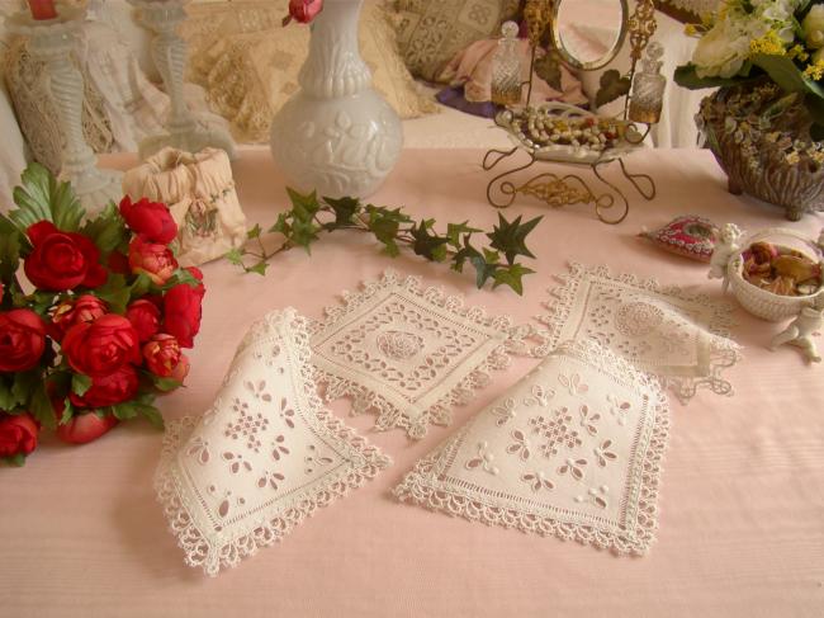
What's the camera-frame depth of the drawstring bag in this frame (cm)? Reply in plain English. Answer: Its depth is about 76.2 centimetres.
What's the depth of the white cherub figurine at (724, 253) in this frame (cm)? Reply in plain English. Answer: Its depth is about 75.3 centimetres.
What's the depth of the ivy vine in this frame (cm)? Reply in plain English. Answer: Its depth is about 82.8 centimetres.
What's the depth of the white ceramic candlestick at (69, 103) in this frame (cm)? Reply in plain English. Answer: Its depth is about 83.7 centimetres.
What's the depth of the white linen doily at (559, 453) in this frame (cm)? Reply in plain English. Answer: Its depth is about 61.8 centimetres.
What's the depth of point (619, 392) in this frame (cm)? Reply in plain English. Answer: Its depth is about 65.0 centimetres.
